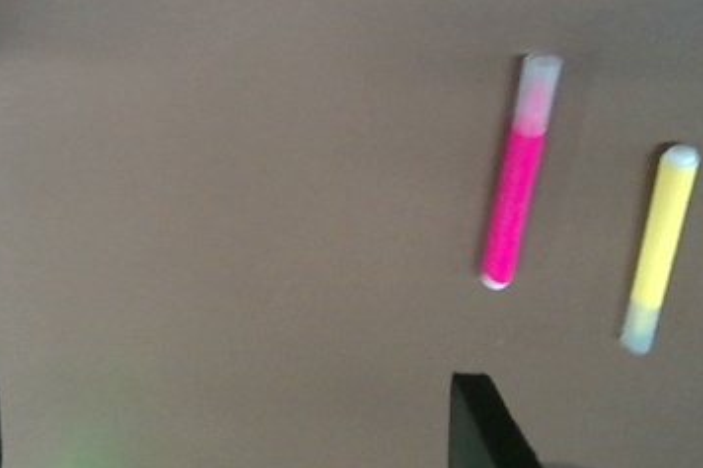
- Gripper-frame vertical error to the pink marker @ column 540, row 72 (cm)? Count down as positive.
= -7.3
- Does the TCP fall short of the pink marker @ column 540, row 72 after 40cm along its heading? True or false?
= False.
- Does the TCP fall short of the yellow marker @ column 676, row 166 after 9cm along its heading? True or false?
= True.
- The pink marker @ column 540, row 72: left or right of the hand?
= right
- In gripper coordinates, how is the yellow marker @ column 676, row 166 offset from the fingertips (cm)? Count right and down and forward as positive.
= (+19.9, -2.8, +19.6)
